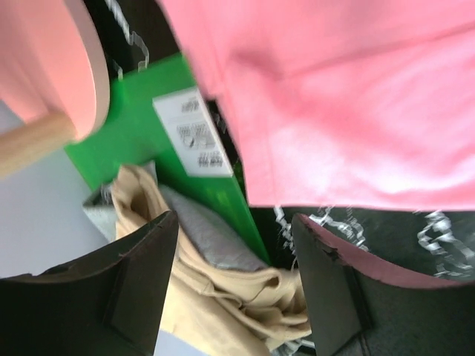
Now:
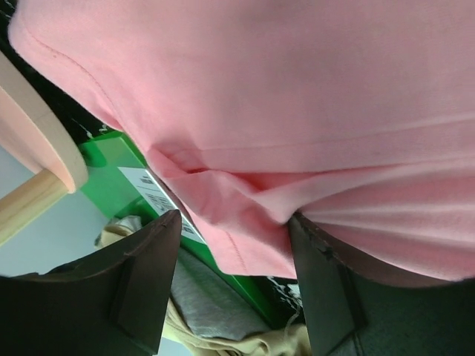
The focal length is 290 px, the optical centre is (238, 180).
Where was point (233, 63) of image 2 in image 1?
out of view
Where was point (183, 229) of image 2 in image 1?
[209, 163]
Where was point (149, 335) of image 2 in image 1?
on the gripper
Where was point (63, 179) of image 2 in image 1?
[76, 120]
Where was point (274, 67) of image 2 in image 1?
out of view
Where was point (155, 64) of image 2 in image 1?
out of view
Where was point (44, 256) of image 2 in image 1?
[20, 217]
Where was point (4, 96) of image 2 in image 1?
[57, 13]
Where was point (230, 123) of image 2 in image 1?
[306, 30]
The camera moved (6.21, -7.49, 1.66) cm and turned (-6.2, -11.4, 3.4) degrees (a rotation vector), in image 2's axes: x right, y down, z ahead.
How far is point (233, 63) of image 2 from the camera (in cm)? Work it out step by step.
Match in image 1: out of view, so can't triangulate
Estimated depth ≈ 9.8 cm
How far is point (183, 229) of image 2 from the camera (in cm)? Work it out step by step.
Match in image 1: (209, 163)
Lens distortion: small
Corrected for the turn = (209, 163) rotated by (6.2, 11.4, -3.4) degrees = (265, 131)
Parallax in y = 131 - 229 = -98 px
Pixels from centre = 131 - 180 = -49 px
Depth = (focal length × move down - pixels from centre × move ahead) / parallax = (290 × (-7.49) - (-49) × 1.66) / (-98) = (-2172.1 - (-81.34)) / (-98) = -2090.76 / (-98) = 21.3 cm
